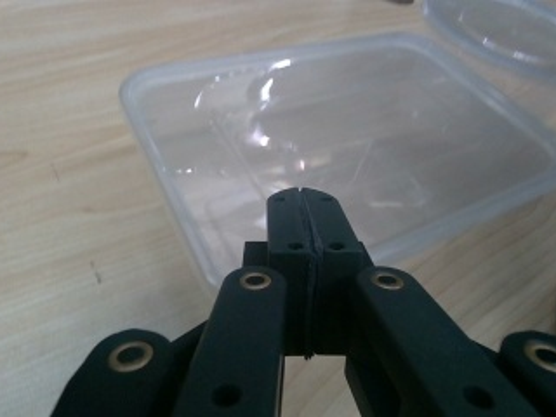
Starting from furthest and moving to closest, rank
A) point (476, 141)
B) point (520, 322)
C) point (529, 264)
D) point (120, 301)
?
point (476, 141), point (529, 264), point (520, 322), point (120, 301)

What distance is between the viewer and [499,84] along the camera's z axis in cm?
32.9

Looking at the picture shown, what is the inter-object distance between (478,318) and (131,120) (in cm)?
21.8

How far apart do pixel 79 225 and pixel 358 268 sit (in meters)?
0.148

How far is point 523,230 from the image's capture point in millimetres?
225

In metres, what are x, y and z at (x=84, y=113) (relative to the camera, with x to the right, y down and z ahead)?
(-0.118, -0.057, 0.224)

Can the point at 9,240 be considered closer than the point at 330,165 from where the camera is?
Yes

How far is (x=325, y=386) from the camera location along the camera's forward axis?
15.1 centimetres

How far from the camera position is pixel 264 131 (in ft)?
0.793

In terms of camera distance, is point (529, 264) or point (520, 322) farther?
point (529, 264)

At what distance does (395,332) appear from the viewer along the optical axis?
6.1cm

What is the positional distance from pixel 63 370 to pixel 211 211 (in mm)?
95

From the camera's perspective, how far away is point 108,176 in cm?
19.8

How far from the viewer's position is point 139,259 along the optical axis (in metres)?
0.171

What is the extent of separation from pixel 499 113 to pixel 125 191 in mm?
282

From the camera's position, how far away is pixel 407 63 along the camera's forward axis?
32.7 cm

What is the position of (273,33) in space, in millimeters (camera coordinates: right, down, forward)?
(-4, -149, 322)
